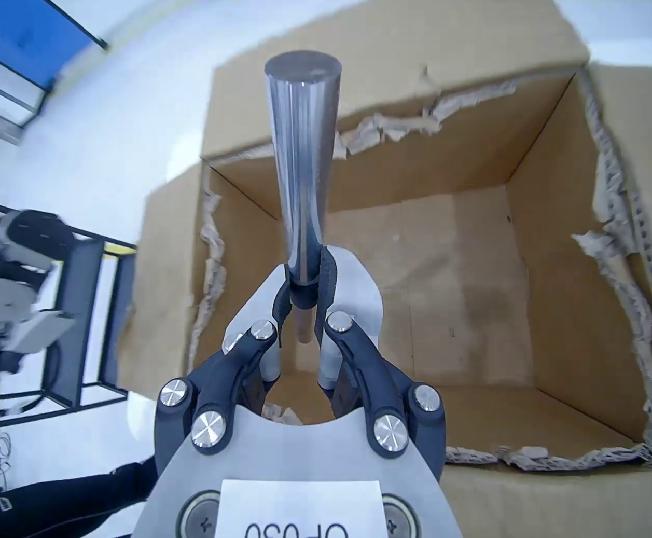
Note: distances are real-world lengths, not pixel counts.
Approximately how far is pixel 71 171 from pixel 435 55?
9.894 feet

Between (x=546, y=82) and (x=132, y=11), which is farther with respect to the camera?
(x=132, y=11)

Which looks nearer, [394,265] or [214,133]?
[214,133]

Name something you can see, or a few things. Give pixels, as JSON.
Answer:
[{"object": "metal rod", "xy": [302, 165]}]

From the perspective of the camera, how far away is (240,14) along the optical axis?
155.0 centimetres

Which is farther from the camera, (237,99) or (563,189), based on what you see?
(237,99)

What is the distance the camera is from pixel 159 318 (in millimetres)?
226

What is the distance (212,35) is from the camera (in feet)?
5.300

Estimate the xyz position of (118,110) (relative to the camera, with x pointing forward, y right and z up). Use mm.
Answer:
(1863, -1792, 1364)

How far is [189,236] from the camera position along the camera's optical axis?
0.730ft

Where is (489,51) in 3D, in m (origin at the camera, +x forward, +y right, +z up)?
(0.160, 0.117, 0.154)

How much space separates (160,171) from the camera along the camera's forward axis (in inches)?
60.36

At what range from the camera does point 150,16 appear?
79.32 inches

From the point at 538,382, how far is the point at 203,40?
8.436 ft

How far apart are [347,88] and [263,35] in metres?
1.888

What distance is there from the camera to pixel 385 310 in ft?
1.014

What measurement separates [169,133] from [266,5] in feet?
3.611

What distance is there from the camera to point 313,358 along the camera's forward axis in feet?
1.090
